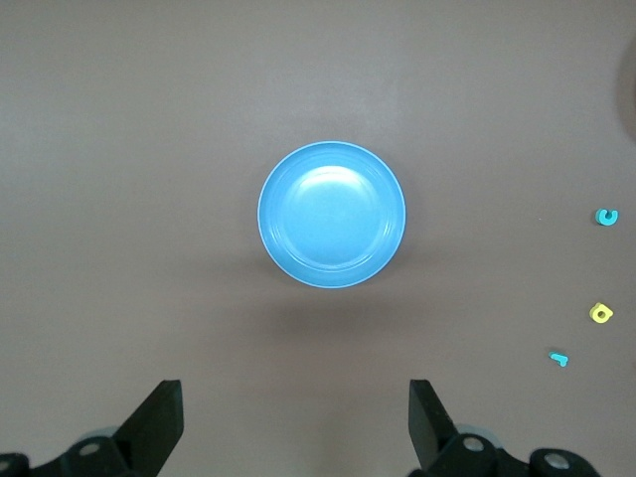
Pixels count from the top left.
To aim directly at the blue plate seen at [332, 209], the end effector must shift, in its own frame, up.
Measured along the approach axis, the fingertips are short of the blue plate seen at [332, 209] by 376 millimeters.
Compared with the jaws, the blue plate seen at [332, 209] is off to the right.
